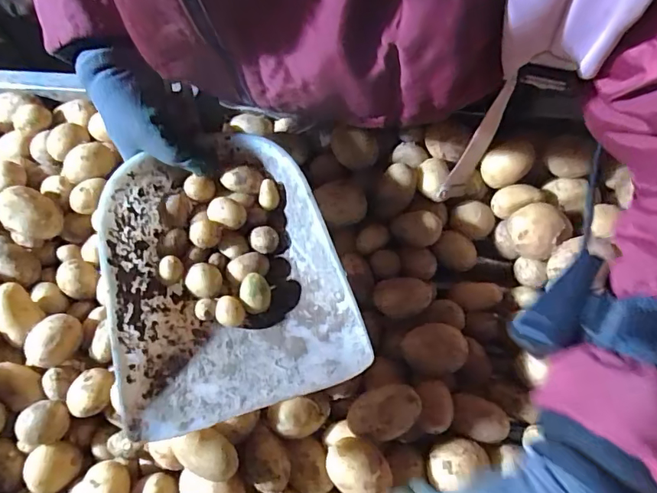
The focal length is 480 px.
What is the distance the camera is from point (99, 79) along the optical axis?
0.411m

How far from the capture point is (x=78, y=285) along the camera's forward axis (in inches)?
20.44

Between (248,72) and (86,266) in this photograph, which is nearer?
(248,72)

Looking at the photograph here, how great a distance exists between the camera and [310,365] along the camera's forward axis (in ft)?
1.246

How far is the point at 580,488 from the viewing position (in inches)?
9.07

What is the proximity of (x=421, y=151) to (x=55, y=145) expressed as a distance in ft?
1.400

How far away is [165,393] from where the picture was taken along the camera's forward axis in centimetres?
36.5

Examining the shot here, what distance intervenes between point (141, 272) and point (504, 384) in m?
0.351

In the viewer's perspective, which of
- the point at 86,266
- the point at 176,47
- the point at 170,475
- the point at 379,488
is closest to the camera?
the point at 176,47

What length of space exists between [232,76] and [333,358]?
9.13 inches

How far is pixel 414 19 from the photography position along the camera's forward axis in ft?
0.784

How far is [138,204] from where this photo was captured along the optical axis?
438mm

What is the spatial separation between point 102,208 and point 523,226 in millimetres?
382

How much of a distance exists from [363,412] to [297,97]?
0.267m

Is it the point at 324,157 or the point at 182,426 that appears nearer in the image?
the point at 182,426

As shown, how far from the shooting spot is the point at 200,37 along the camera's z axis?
300 millimetres

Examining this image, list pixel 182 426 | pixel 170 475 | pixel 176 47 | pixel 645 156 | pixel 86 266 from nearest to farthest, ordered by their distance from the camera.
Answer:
pixel 645 156
pixel 176 47
pixel 182 426
pixel 170 475
pixel 86 266

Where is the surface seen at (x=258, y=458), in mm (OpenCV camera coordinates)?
(-60, 184, 418)

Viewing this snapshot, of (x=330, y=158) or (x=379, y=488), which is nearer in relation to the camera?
(x=379, y=488)

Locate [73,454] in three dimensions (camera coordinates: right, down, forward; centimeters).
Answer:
(-24.2, 19.7, 45.8)

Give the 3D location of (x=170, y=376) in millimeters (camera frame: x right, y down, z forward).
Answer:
(-123, 101, 375)

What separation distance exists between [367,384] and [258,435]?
0.111m

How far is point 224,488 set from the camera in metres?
0.407
